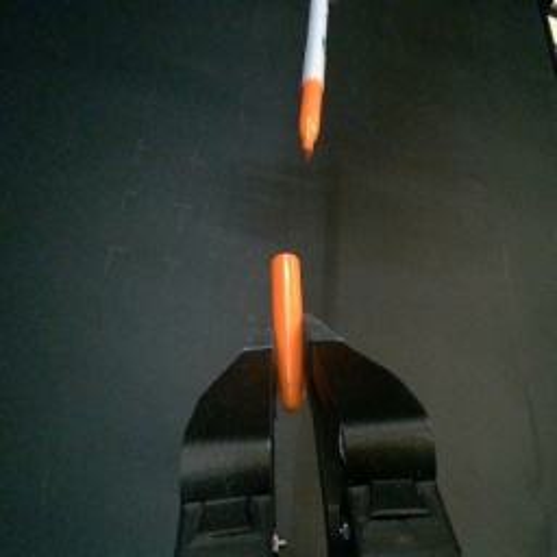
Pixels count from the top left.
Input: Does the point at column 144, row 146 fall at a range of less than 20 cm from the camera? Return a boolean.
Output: false
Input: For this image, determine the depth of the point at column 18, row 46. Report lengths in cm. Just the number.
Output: 33.0
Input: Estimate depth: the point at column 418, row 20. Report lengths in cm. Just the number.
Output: 42.3
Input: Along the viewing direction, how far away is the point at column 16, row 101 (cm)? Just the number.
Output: 31.1
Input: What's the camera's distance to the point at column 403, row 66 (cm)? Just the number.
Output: 39.4
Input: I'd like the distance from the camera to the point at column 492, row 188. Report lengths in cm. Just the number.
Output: 35.6
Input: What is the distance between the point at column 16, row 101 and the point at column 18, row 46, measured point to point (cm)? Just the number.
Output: 5.2
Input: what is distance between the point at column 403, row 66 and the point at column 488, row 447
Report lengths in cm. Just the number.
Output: 31.4
